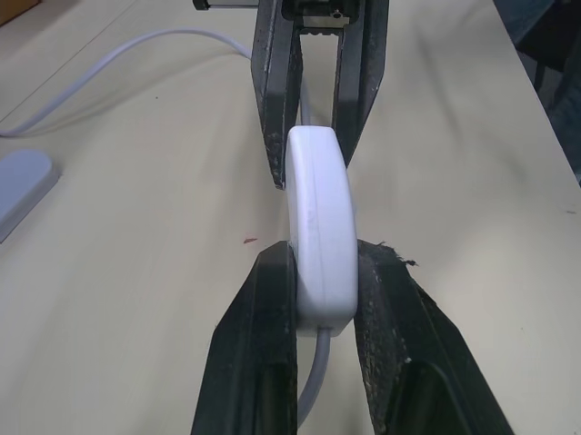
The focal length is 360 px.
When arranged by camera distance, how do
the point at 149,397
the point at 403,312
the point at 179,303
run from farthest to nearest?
the point at 179,303 → the point at 149,397 → the point at 403,312

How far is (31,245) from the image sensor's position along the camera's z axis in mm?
202

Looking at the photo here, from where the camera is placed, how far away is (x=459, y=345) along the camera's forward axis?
6.3 centimetres

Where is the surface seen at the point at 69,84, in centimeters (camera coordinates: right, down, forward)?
(-18.9, -11.4, 30.3)

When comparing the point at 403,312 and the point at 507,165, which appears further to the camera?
the point at 507,165

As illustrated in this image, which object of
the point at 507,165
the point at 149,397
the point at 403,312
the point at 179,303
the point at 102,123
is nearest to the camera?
the point at 403,312

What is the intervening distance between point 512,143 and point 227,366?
0.703ft

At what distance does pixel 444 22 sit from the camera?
0.300 metres

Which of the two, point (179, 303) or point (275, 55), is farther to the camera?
point (179, 303)

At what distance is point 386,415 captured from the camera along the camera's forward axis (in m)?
0.066

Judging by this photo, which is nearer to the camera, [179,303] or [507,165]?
[179,303]

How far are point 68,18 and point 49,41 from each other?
5.3 centimetres

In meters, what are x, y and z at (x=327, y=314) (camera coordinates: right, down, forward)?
(0.008, 0.020, 0.074)

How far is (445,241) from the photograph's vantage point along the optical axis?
0.171 metres

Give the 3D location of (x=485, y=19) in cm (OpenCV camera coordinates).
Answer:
(16.4, -16.7, 29.7)

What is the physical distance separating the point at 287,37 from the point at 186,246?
0.114 meters

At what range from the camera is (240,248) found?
183 mm

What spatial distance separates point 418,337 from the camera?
0.062m

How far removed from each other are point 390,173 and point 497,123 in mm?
81

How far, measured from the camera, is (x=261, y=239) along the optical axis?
186mm

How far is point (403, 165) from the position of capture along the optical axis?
20.5cm

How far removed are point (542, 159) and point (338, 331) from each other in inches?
7.25

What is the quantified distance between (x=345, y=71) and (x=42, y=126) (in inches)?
10.14
